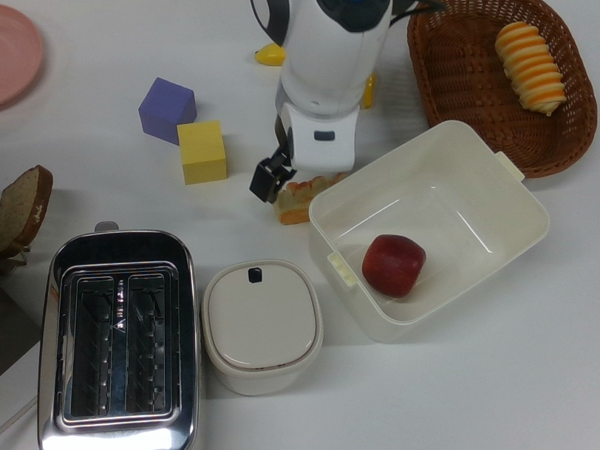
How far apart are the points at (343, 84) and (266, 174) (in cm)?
18.0
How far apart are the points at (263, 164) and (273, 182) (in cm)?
2.6
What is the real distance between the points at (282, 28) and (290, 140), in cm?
11.4
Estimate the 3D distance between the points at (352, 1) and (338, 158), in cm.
16.6
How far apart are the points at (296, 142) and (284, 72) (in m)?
0.071
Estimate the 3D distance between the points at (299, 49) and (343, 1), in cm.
6.3
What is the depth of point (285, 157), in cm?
77.1
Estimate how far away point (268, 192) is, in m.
0.784
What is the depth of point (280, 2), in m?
0.609
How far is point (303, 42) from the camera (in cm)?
58.8
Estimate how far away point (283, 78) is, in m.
0.666
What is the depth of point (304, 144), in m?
0.664
